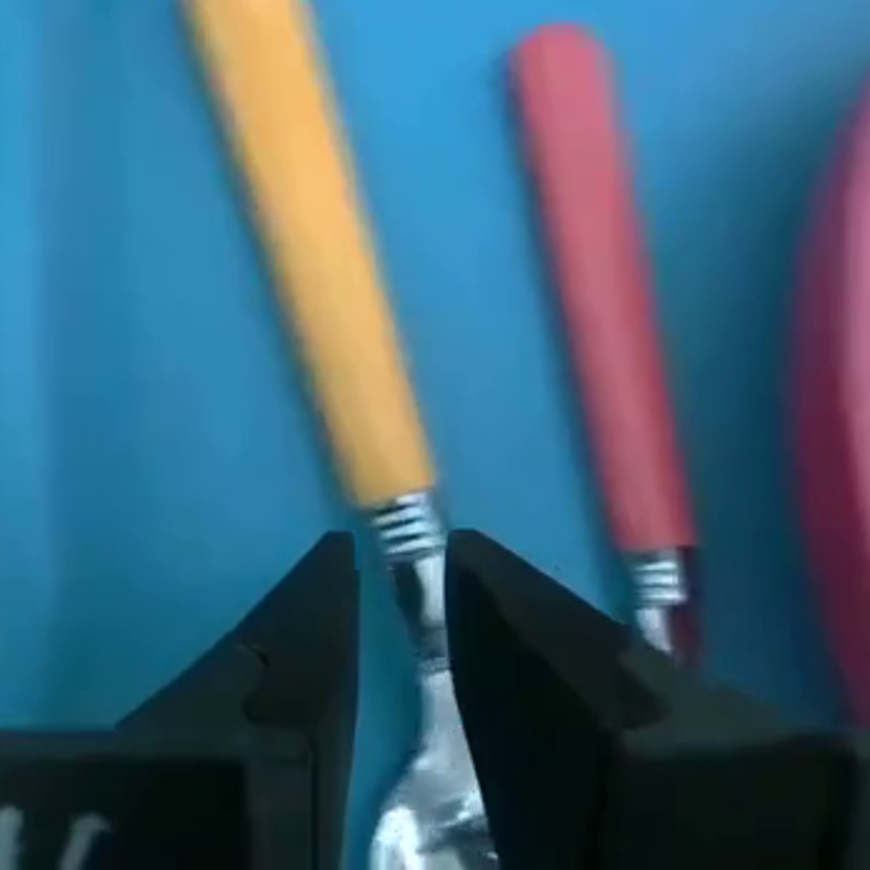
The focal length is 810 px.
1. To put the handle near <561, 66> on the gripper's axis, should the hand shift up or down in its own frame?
It's up in the gripper's frame.
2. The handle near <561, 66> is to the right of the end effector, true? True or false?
True.
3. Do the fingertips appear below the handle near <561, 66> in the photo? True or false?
True.
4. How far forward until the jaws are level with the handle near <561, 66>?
Around 2.4in forward.
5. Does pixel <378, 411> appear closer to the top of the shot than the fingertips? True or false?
True.
